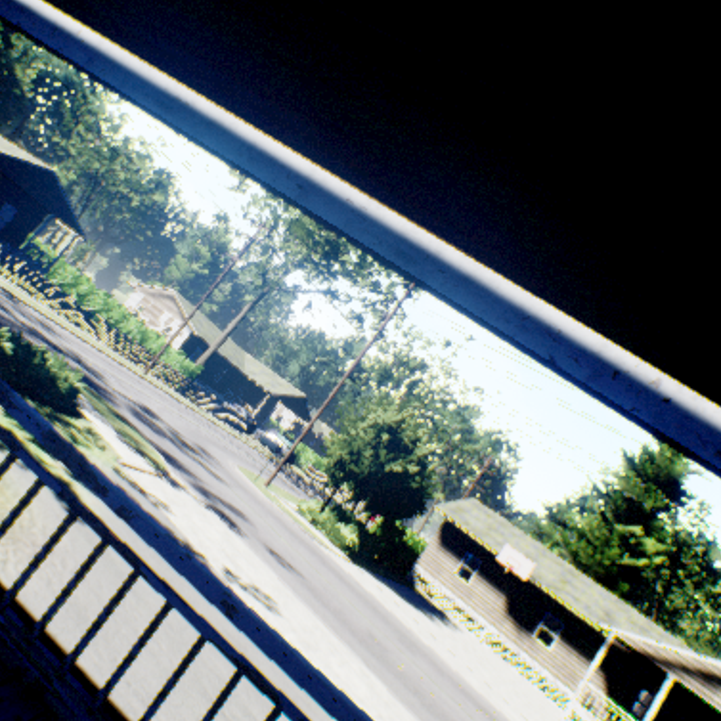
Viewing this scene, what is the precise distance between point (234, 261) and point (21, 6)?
3281 cm

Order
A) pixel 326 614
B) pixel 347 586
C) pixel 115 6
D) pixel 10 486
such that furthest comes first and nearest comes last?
1. pixel 347 586
2. pixel 326 614
3. pixel 10 486
4. pixel 115 6

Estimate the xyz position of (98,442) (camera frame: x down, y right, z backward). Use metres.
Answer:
(1.84, -5.99, -13.53)

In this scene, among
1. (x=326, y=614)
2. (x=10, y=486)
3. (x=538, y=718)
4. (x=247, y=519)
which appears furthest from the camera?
(x=538, y=718)

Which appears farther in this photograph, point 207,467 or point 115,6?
point 207,467

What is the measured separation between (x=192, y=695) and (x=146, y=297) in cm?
5945

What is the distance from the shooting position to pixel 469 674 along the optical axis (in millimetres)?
22640

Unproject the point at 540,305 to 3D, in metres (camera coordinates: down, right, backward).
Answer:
(-0.35, 1.05, -3.81)

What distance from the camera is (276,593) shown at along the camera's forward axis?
13105 mm

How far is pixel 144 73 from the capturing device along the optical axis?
4.27m

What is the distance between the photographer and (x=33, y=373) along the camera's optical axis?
12842 mm

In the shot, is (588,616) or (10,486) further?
(588,616)

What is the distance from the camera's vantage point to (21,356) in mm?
12553

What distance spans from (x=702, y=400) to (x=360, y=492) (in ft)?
84.7

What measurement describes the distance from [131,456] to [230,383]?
52812 mm

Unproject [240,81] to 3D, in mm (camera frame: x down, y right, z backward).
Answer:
(-1753, -761, -3603)

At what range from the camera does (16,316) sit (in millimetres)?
20879

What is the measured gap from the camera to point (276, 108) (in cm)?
363

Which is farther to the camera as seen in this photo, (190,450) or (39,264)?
(39,264)

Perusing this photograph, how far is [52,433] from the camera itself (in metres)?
3.67

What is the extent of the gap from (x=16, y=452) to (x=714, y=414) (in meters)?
4.06

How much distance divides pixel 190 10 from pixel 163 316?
2357 inches

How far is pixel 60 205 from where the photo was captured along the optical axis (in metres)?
39.1
